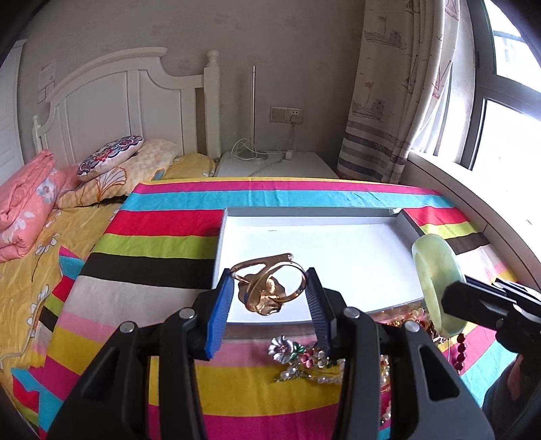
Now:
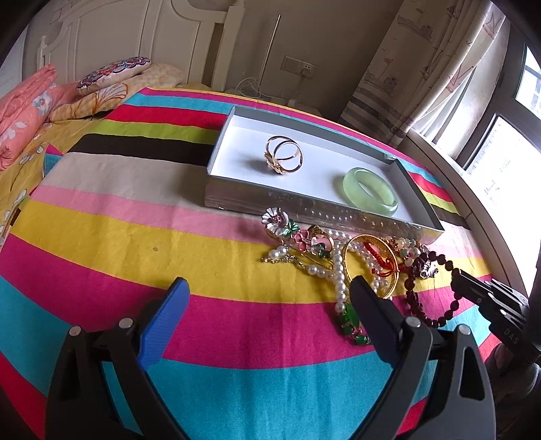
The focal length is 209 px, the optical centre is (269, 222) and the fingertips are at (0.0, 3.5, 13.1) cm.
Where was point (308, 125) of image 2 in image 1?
[305, 207]
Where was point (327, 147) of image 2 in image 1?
[330, 223]
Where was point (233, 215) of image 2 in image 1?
[245, 341]
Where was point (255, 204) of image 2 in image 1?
[263, 331]
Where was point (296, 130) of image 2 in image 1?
[294, 216]
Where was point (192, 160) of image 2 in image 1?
[198, 283]
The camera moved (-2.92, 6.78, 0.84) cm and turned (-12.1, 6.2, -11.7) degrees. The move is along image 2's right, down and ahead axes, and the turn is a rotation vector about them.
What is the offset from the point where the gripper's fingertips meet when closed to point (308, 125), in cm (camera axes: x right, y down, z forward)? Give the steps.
Match in image 1: (305, 207)
Lens distortion: too large to triangulate
Depth ≈ 27.8 cm
Right of the camera ≈ 5.7 cm
Down from the camera ≈ -14.3 cm
Offset = (right, down, depth) - fingertips = (5.7, -14.3, 27.8) - (0.0, 3.5, 13.1) = (5.7, -17.8, 14.7) cm
Would closing now pinch that exact spot? no
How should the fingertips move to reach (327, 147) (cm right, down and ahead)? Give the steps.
Match in image 1: (330, 223)
Lens distortion: too large to triangulate
Depth ≈ 29.9 cm
Right of the camera ≈ 9.0 cm
Down from the camera ≈ -11.7 cm
Offset = (right, down, depth) - fingertips = (9.0, -11.7, 29.9) - (0.0, 3.5, 13.1) = (9.0, -15.2, 16.8) cm
Would closing now pinch that exact spot? no
